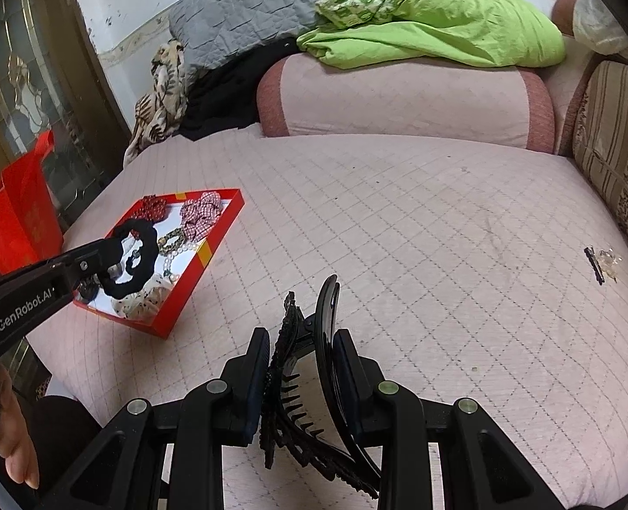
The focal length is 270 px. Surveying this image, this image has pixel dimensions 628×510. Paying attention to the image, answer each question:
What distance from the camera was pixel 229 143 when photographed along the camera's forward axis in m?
0.648

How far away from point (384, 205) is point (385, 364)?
23.2 centimetres

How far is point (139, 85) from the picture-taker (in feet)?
2.975

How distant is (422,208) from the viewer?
0.355 metres

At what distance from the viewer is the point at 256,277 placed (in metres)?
0.314

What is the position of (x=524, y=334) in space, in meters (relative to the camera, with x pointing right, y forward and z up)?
(0.212, 0.199, -0.076)

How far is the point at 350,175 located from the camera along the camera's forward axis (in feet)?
1.432

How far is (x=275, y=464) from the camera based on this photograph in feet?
0.547

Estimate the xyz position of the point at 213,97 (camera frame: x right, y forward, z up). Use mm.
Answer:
(-297, 673, 483)

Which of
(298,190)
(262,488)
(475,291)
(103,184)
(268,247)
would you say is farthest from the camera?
(103,184)

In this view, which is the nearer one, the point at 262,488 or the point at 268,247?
the point at 262,488

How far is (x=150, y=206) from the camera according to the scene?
0.426 meters

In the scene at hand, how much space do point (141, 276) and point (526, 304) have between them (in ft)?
1.128

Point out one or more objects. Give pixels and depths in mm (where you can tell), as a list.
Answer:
- small hair pin (600, 264)
- red box (212, 244): 349 mm
- red bag (15, 218)

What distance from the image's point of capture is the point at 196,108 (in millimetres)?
711

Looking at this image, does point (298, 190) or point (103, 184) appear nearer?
point (298, 190)

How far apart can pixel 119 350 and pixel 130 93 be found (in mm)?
1333

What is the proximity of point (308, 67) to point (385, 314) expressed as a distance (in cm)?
61.1
